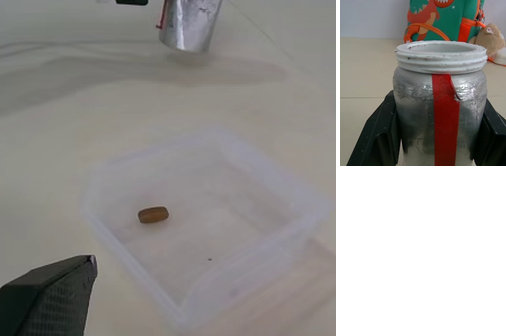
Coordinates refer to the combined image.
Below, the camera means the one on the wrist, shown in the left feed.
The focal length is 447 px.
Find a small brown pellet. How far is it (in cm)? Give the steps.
Position in the image: (154, 213)
Edge pixels: (139, 217), (168, 212)
Span in pixels = √((168 - 139)² + (217 - 212)²) = 29 px
True span ≈ 1.8 cm
Depth = focal length · true span / span in pixels = 447 · 1.8 / 29 = 27.7 cm
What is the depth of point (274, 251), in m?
0.264
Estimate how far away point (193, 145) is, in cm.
33.9
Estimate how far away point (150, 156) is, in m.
0.324
